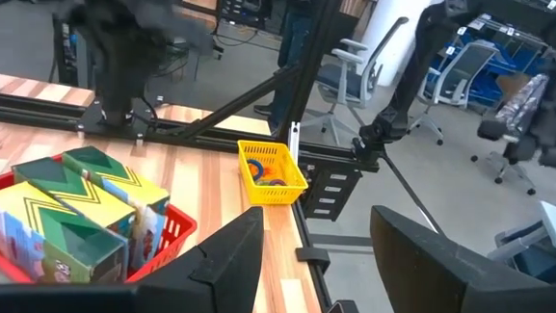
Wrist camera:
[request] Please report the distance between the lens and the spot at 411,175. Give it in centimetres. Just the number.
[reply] 280.9
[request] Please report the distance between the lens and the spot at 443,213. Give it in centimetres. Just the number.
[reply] 241.5
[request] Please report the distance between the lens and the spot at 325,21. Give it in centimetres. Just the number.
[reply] 59.6
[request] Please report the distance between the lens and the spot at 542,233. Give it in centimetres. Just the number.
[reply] 109.3
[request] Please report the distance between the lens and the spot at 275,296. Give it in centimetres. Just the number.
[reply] 45.7
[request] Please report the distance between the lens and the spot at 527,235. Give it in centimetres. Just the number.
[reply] 116.2
